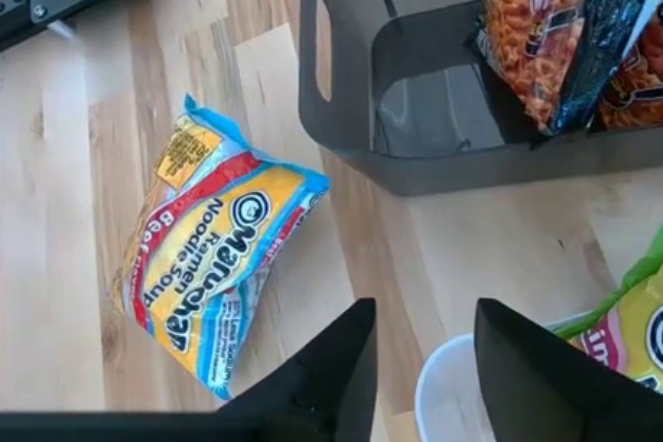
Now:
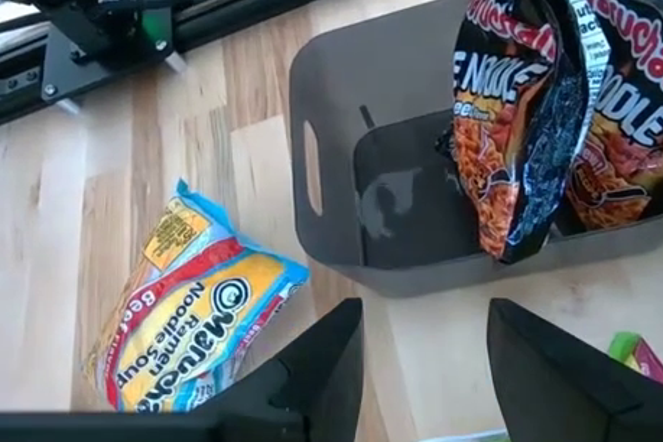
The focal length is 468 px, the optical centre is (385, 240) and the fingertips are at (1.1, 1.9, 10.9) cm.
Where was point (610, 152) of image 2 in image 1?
[645, 43]
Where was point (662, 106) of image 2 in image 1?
out of view
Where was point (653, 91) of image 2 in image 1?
out of view
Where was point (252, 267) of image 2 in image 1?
[270, 180]
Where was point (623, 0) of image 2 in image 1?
out of view
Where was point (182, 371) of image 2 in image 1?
[208, 287]
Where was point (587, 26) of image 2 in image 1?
out of view
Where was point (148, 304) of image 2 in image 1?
[166, 224]
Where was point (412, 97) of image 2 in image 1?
out of view
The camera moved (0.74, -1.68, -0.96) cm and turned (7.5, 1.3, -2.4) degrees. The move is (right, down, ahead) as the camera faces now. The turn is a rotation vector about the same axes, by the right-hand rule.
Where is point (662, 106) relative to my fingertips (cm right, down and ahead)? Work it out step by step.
Match in image 1: out of view, so can't triangulate
Estimated depth ≈ 18.3 cm
Right of the camera ≈ 11.0 cm
Down from the camera ≈ -5.3 cm
From the fingertips = (right, down, depth) - fingertips = (11.0, -5.3, 18.3) - (1.1, 1.9, 10.9) = (9.9, -7.2, 7.4) cm
Between the fingers? no
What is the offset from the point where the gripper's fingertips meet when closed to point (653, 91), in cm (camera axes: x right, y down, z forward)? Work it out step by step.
Match in image 1: out of view, so can't triangulate
Estimated depth ≈ 18.4 cm
Right of the camera ≈ 10.7 cm
Down from the camera ≈ -5.9 cm
From the fingertips = (right, down, depth) - fingertips = (10.7, -5.9, 18.4) - (1.1, 1.9, 10.9) = (9.6, -7.8, 7.5) cm
Between the fingers? no
